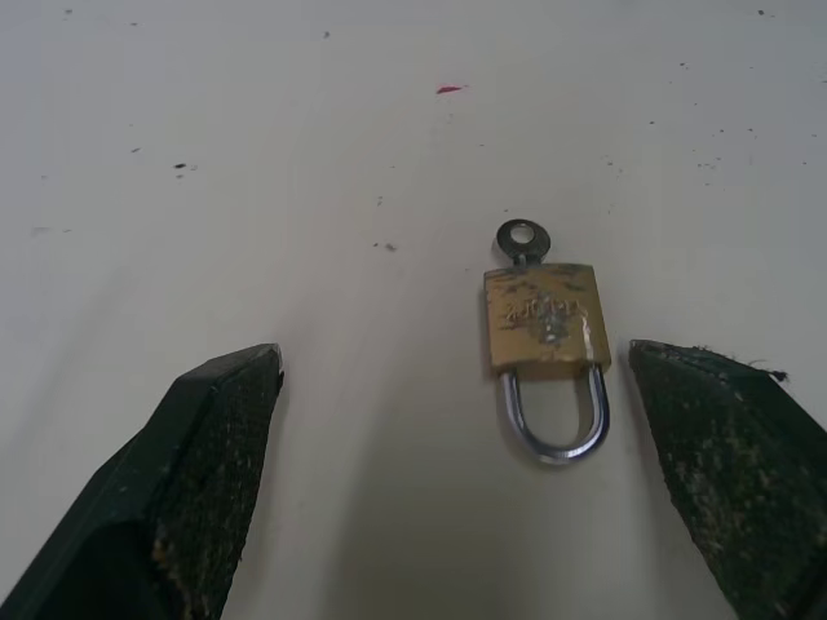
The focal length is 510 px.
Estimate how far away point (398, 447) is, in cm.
9.9
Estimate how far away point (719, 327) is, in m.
0.10
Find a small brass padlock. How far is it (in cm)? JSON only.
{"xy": [547, 330], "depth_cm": 9.9}
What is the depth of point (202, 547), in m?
0.07
